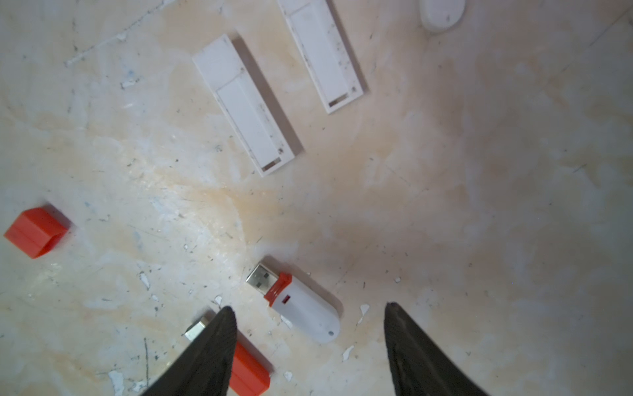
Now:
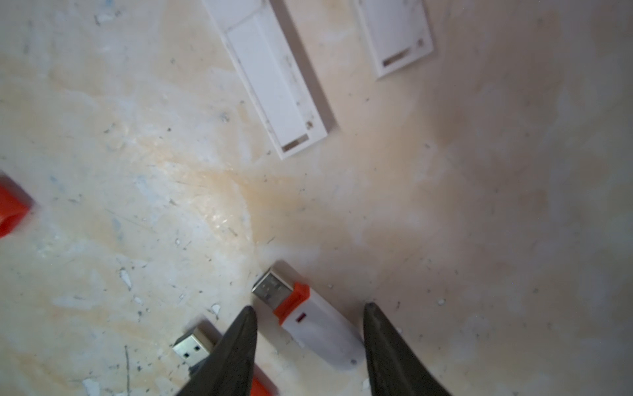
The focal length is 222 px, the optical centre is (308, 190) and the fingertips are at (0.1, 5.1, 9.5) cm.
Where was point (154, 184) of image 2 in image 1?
[166, 203]
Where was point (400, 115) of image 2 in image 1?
[348, 138]
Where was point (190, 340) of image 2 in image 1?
[198, 327]
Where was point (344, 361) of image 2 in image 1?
[324, 334]
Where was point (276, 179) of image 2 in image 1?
[260, 192]
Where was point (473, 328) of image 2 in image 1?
[426, 300]
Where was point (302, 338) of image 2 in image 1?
[289, 317]
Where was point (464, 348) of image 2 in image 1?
[422, 317]
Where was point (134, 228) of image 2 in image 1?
[151, 238]
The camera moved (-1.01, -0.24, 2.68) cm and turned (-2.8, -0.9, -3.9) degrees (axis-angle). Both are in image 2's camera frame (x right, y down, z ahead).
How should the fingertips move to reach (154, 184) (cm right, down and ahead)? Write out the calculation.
In image 1: (166, 203)
Lens distortion: small
Without the rotation = (166, 203) rotated by (2.8, 0.9, 3.9) degrees = (171, 183)
Shift in x = 171 − 154 = 17 px
Pixels from centre = 171 − 308 = -137 px
Depth = (focal length × move right − pixels from centre × move ahead) ÷ shift = (222 × (-1.01) − (-137) × 2.68) ÷ 17 = (-224.22 − (-367.16)) ÷ 17 = 142.94 ÷ 17 = 8.4 cm
Right of the camera = (x − centre x) × depth ÷ focal length = (154 − 308) × 8.4 ÷ 222 = -5.8 cm
Down from the camera = (y − centre y) × depth ÷ focal length = (184 − 190) × 8.4 ÷ 222 = -0.2 cm
Offset = (right, down, depth) − fingertips = (-5.8, -0.2, 8.4) − (0.1, 5.1, 9.5) = (-5.9, -5.3, -1.1) cm
Between the fingers? no
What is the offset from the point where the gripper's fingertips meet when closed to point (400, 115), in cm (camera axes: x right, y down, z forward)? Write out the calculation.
In image 1: (348, 138)
Lens distortion: small
Without the rotation = (348, 138) rotated by (2.8, 0.9, 3.9) degrees = (356, 129)
Shift in x = 356 − 400 = -44 px
Pixels from centre = 356 − 308 = 48 px
Depth = (focal length × move right − pixels from centre × move ahead) ÷ shift = (222 × (-1.01) − 48 × 2.68) ÷ (-44) = (-224.22 − 128.64) ÷ (-44) = -352.86 ÷ (-44) = 8.0 cm
Right of the camera ≈ 3.3 cm
Down from the camera ≈ -2.5 cm
Offset = (right, down, depth) − fingertips = (3.3, -2.5, 8.0) − (0.1, 5.1, 9.5) = (3.2, -7.6, -1.5) cm
Between the fingers? no
